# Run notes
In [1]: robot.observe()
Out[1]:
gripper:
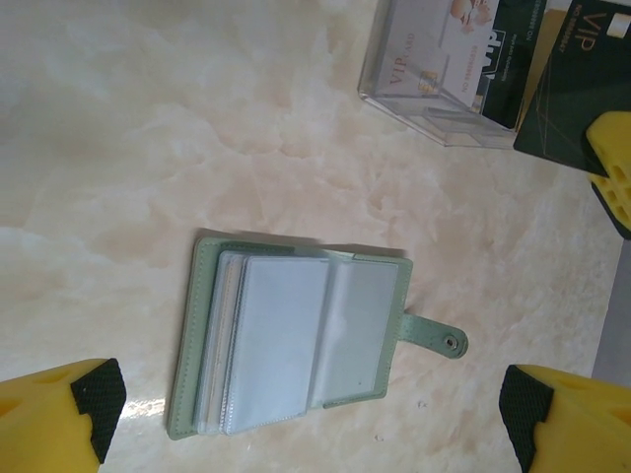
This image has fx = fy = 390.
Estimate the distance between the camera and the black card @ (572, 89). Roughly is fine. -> Looking through the camera, the black card @ (572, 89) is about 206 millimeters away.
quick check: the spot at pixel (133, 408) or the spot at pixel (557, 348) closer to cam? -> Depth-wise, of the spot at pixel (133, 408) and the spot at pixel (557, 348), the nearer is the spot at pixel (133, 408).
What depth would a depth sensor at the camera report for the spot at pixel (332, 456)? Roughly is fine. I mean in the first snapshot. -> The image puts the spot at pixel (332, 456) at a depth of 273 millimeters.
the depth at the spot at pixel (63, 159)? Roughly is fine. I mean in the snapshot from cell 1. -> The image puts the spot at pixel (63, 159) at a depth of 152 millimeters.
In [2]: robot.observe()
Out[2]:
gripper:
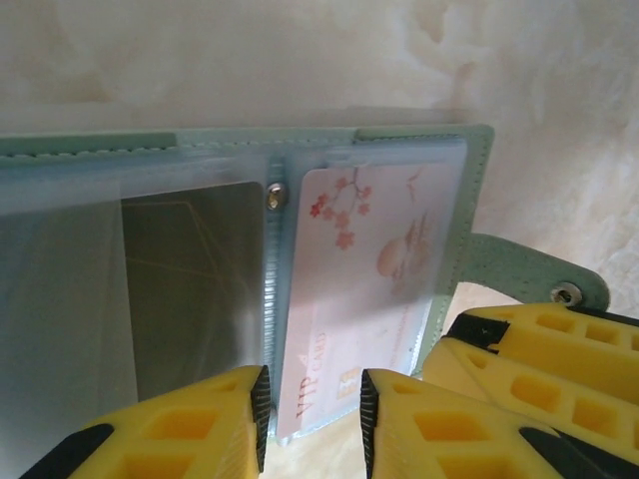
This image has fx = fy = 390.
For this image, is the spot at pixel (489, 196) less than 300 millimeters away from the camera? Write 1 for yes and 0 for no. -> 1
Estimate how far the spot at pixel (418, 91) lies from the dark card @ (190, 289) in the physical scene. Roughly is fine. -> distance from the dark card @ (190, 289) to the spot at pixel (418, 91) is roughly 81 millimeters
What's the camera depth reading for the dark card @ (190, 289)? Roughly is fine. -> The dark card @ (190, 289) appears at a camera distance of 88 millimeters.
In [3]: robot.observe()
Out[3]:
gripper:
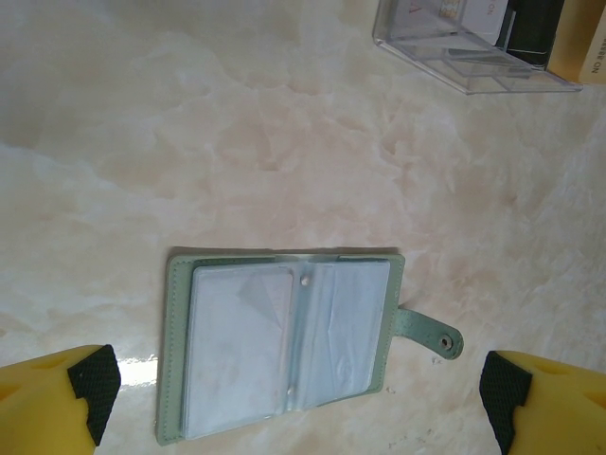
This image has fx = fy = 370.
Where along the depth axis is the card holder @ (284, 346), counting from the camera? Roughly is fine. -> From the lens, the card holder @ (284, 346) is about 220 millimeters away.
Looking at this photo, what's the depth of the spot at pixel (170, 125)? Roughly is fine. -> The distance from the camera to the spot at pixel (170, 125) is 172 millimeters.
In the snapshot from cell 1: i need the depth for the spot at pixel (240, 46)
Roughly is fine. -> Seen from the camera, the spot at pixel (240, 46) lies at a depth of 186 millimeters.
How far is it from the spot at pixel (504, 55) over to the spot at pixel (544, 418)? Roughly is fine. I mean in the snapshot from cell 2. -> Between the spot at pixel (504, 55) and the spot at pixel (544, 418), the distance is 106 millimeters.
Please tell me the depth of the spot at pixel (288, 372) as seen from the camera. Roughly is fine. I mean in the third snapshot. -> The spot at pixel (288, 372) lies at roughly 225 millimeters from the camera.
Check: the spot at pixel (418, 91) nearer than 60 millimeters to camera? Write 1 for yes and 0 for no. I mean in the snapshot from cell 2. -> 0
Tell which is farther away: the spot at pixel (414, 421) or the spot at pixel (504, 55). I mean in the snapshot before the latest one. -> From the camera's viewpoint, the farther of the spot at pixel (414, 421) and the spot at pixel (504, 55) is the spot at pixel (504, 55).
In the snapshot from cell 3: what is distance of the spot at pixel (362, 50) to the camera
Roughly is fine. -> The camera sees the spot at pixel (362, 50) at a depth of 215 millimeters.
